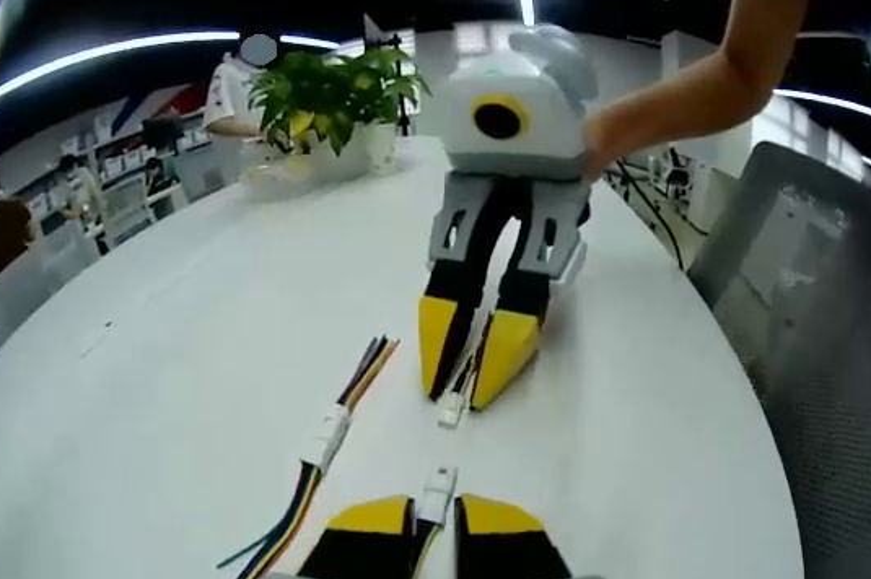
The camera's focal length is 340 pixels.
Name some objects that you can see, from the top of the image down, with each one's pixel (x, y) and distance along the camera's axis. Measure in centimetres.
1. green potted plant: [323, 108]; 53.0 cm
2. white office chair: [199, 169]; 178.1 cm
3. multicolored wire harness: [451, 405]; 16.3 cm

